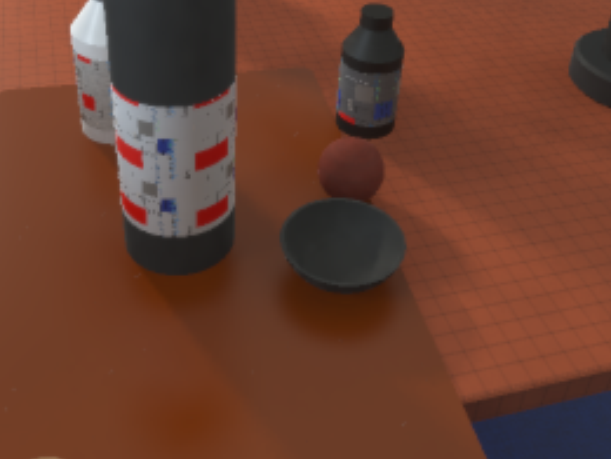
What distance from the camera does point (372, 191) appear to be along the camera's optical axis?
2.263 ft

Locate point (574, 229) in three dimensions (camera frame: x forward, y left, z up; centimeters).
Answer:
(70.9, -22.6, 0.1)

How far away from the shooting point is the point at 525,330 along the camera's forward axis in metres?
0.624

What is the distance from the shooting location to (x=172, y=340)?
23.46 inches

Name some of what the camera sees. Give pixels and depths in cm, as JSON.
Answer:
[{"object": "ball", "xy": [351, 168], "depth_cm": 67.4}, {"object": "bowl", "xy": [341, 245], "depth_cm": 67.0}, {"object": "bottle", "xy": [172, 71], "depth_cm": 51.8}]

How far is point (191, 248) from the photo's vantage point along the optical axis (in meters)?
0.625

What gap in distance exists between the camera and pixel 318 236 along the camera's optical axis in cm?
67.0

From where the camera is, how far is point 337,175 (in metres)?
0.678

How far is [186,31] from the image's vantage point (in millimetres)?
501

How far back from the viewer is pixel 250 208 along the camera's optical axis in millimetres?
703
